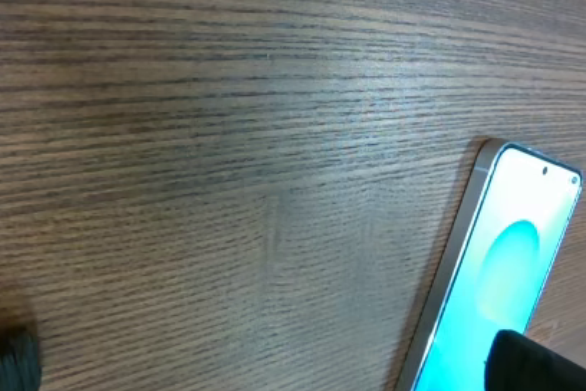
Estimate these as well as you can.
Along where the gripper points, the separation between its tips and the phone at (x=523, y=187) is 8.6 centimeters.
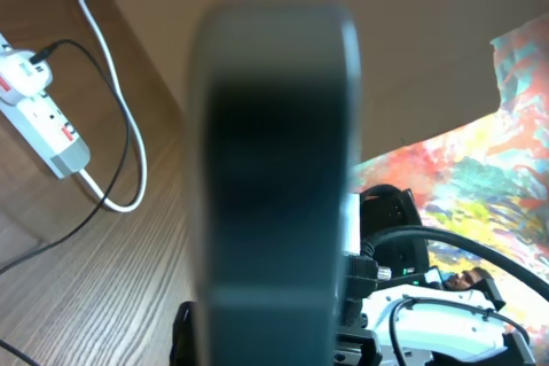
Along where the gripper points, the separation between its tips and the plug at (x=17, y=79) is 34.5 centimeters.
